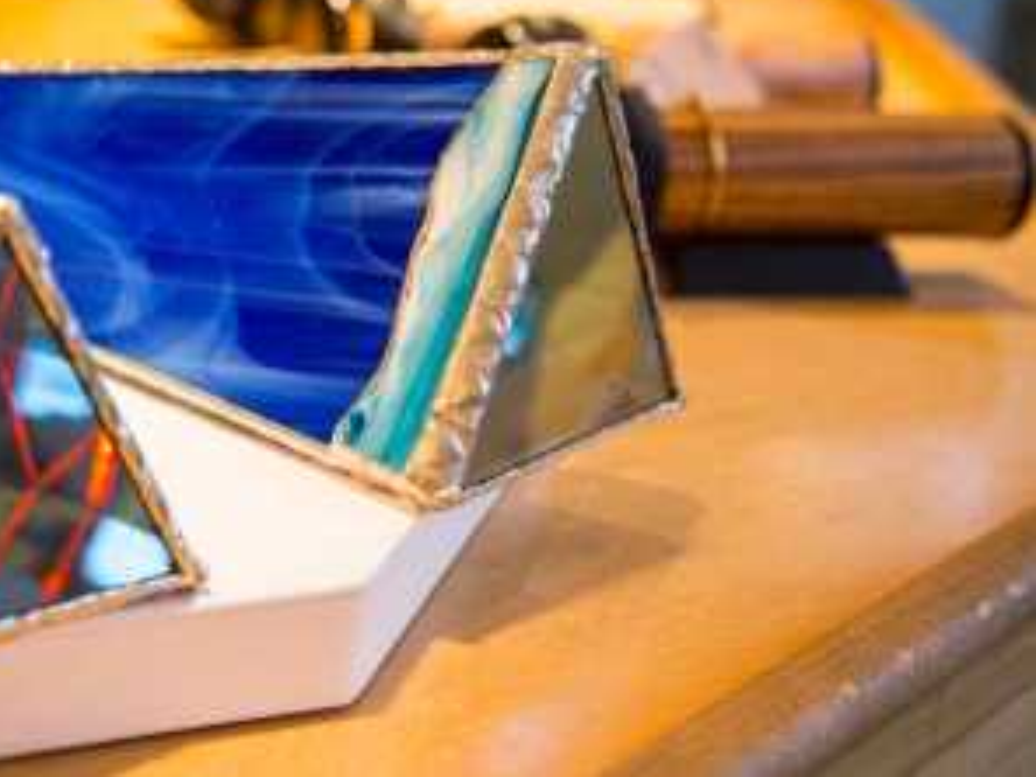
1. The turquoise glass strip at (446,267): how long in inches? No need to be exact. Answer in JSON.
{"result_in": 2}
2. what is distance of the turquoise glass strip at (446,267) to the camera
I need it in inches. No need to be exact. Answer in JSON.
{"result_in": 19}
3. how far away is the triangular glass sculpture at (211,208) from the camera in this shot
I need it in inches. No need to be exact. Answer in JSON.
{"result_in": 20}
